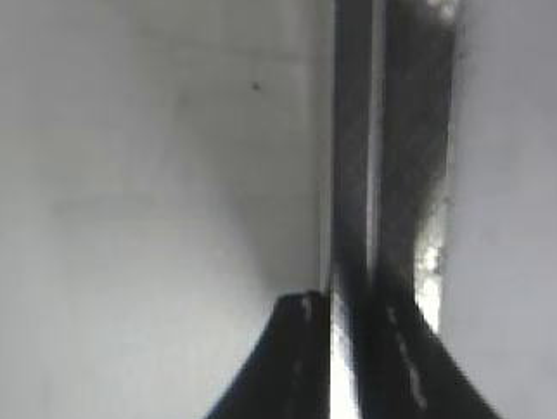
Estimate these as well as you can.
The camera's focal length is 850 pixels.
Straight-line distance, point (215, 161) to point (542, 118)?
(A) 16.0 cm (B) 2.5 cm (C) 8.6 cm (D) 4.7 cm
D
Calculate the distance from point (400, 208) to point (239, 274). I need it in centimeters.
2.7 cm
how far away is point (215, 161) from the camera in this shot
(A) 2.7 cm (B) 12.2 cm (C) 1.2 cm (D) 5.7 cm
B
How far is point (239, 274) from me, looking through this camera?
(A) 4.3 cm (B) 13.0 cm (C) 2.5 cm (D) 7.5 cm
B
Say the depth of point (542, 118).
(A) 3.7 cm (B) 20.9 cm (C) 6.6 cm (D) 11.8 cm
D
How long would a straight line from point (480, 161) to point (436, 78) be?
(A) 2.8 cm (B) 5.6 cm (C) 1.4 cm (D) 11.0 cm
C
camera to point (480, 161) distance pls
(A) 12.0 cm (B) 6.2 cm (C) 3.2 cm (D) 23.2 cm
A
